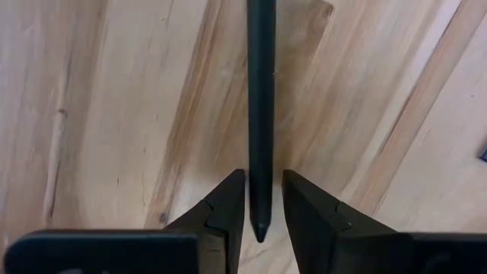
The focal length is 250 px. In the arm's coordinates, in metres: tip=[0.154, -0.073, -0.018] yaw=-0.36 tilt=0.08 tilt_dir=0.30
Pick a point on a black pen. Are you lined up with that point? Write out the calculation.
Black pen: at (257, 77)
Where the gripper would land: (267, 182)
Gap right in the picture: about -0.006 m
Gap up in the picture: about 0.046 m
Picture right, in the arm's axes = (cos(yaw), sin(yaw)) = (cos(-0.36), sin(-0.36)) = (0.936, -0.352)
Picture up, in the arm's axes = (-sin(yaw), cos(yaw)) = (0.352, 0.936)
Move = gap right * picture right + gap up * picture up = -0.006 * (0.936, -0.352) + 0.046 * (0.352, 0.936) = (0.011, 0.045) m
New position = tip + move = (0.154, -0.073) + (0.011, 0.045) = (0.165, -0.028) m
Length of the move = sqrt(0.011^2 + 0.045^2) = 0.046 m
Lined up (within 0.02 m)? 0.046 >= 0.02, so no
